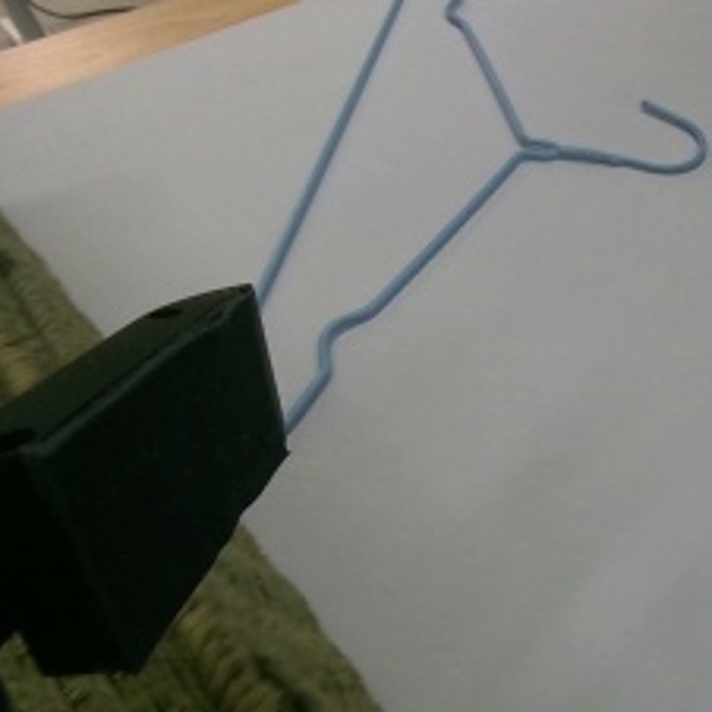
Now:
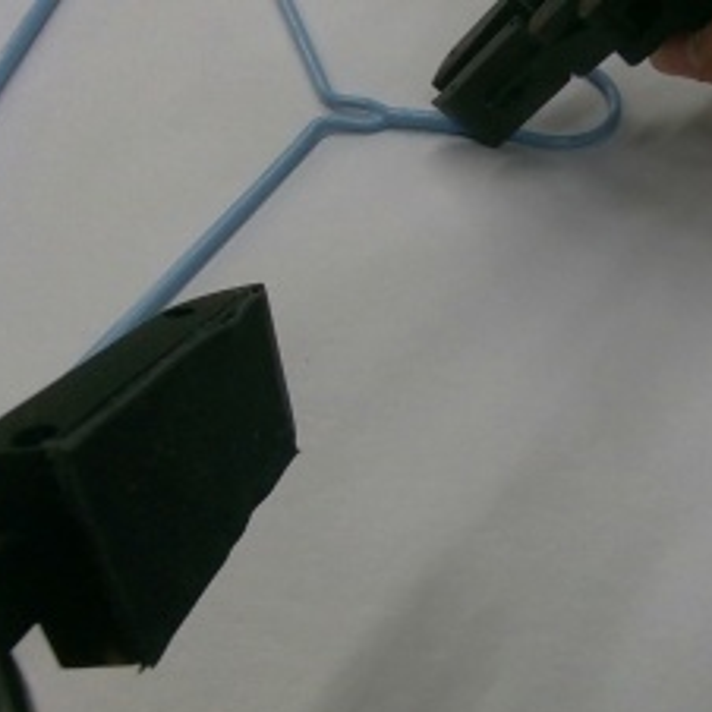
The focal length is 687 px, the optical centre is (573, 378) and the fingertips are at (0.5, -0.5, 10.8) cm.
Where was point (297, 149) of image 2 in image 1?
[505, 170]
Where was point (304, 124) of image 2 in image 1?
[507, 157]
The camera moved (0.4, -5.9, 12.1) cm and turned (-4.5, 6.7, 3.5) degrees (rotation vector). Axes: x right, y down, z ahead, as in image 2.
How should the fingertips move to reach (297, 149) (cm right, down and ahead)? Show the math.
In image 1: (505, 170)
Lens distortion: small
Without the rotation = (505, 170) rotated by (4.5, -6.7, -3.5) degrees = (404, 112)
Disparity in x = 404 - 297 = 107 px
Pixels from centre = 404 - 573 = -169 px
Depth = (focal length × move right - pixels from centre × move ahead) / disparity = (687 × 0.4 - (-169) × 12.1) / 107 = (274.8 - (-2044.9)) / 107 = 2319.7 / 107 = 21.7 cm
Right of the camera = (x - centre x) × depth / focal length = (297 - 573) × 21.7 / 687 = -8.7 cm
Down from the camera = (y - centre y) × depth / focal length = (149 - 378) × 21.7 / 687 = -7.2 cm
From the fingertips = (right, down, depth) - fingertips = (-8.7, -7.2, 21.7) - (0.5, -0.5, 10.8) = (-9.2, -6.7, 10.9) cm
If I closed now, would that point be between the fingertips? no
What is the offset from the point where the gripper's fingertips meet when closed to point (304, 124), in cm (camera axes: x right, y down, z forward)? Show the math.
In image 1: (507, 157)
Lens distortion: small
Without the rotation = (507, 157) rotated by (4.5, -6.7, -3.5) degrees = (406, 98)
Disparity in x = 406 - 304 = 102 px
Pixels from centre = 406 - 573 = -167 px
Depth = (focal length × move right - pixels from centre × move ahead) / disparity = (687 × 0.4 - (-167) × 12.1) / 102 = (274.8 - (-2020.7)) / 102 = 2295.5 / 102 = 22.5 cm
Right of the camera = (x - centre x) × depth / focal length = (304 - 573) × 22.5 / 687 = -8.8 cm
Down from the camera = (y - centre y) × depth / focal length = (124 - 378) × 22.5 / 687 = -8.3 cm
From the fingertips = (right, down, depth) - fingertips = (-8.8, -8.3, 22.5) - (0.5, -0.5, 10.8) = (-9.3, -7.8, 11.7) cm
If I closed now, would that point be between the fingertips? no
